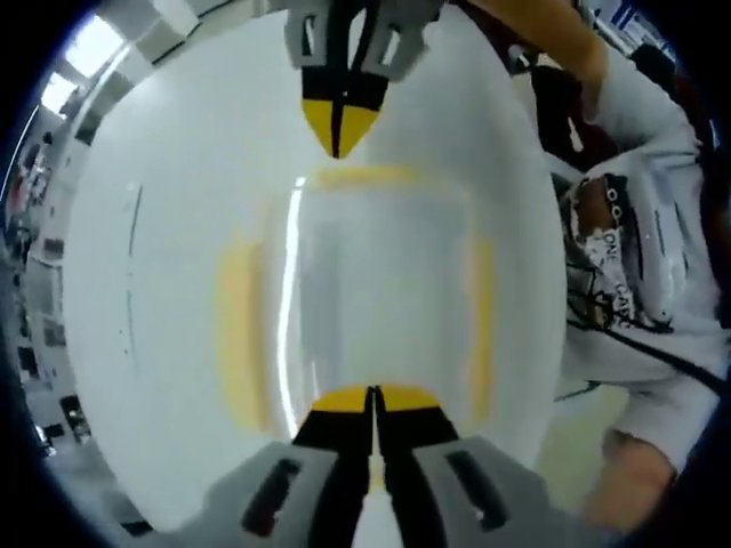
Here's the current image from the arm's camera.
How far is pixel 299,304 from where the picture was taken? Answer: The depth is 20.3 cm.
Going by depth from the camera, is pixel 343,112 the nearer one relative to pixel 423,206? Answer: yes
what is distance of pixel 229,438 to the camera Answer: It's roughly 19.4 cm from the lens.
